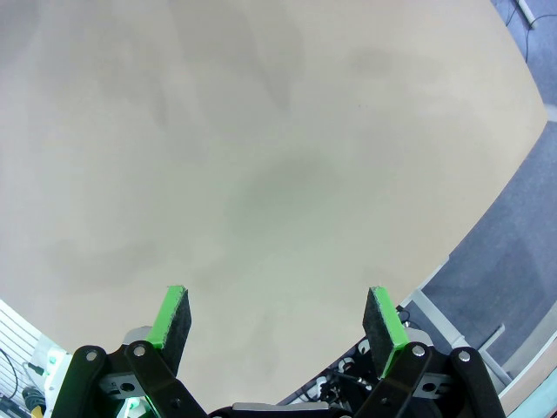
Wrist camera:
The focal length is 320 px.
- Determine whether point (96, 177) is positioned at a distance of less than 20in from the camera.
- Yes.
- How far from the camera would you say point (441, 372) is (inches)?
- 3.3in.
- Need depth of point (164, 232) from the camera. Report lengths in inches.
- 10.0in.
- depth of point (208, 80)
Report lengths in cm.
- 22.0cm.
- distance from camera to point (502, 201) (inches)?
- 53.1in.
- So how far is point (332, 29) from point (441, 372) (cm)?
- 24.4cm.
